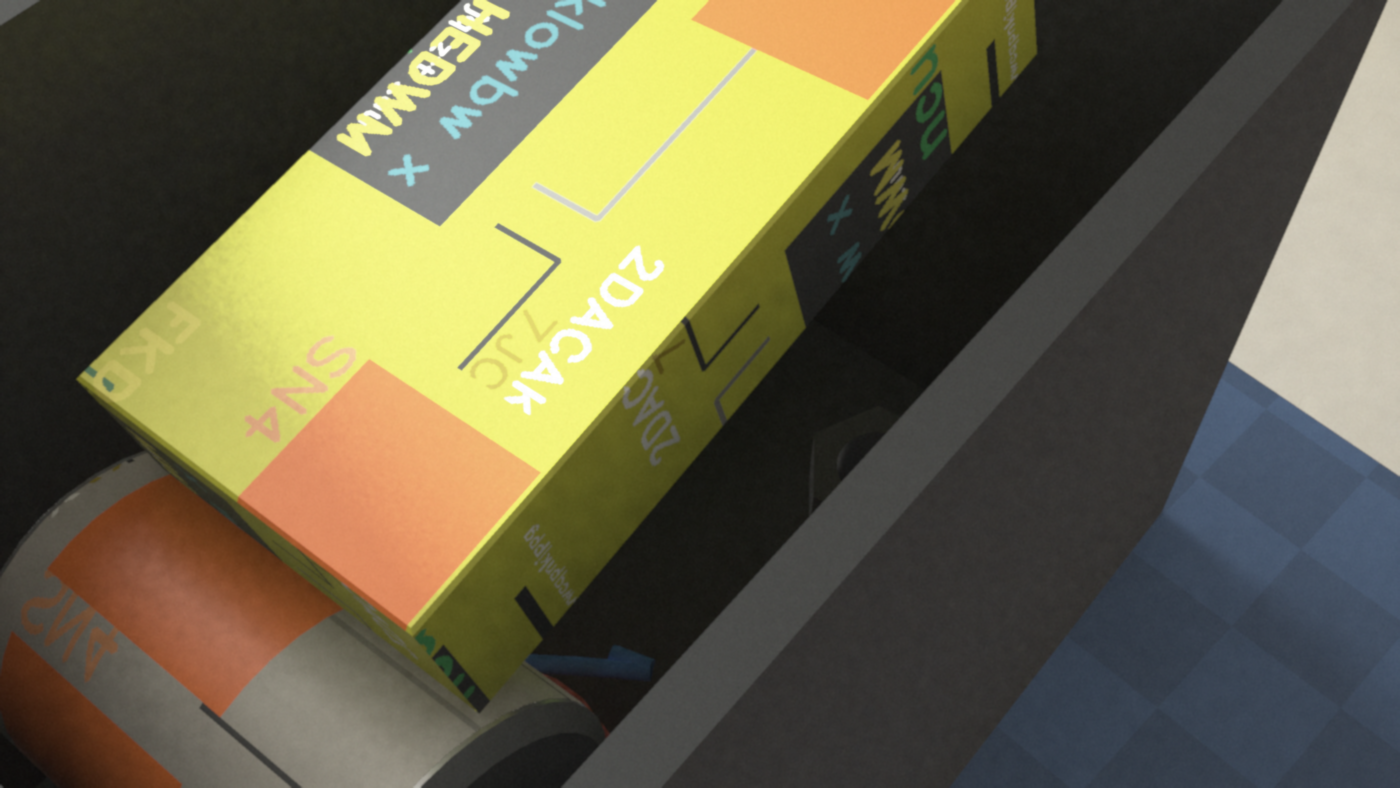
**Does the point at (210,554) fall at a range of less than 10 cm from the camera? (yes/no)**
no

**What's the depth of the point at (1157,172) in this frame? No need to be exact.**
approx. 29 cm

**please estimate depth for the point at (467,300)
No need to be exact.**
approx. 29 cm

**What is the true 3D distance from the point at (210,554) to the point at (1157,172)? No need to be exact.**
approx. 19 cm

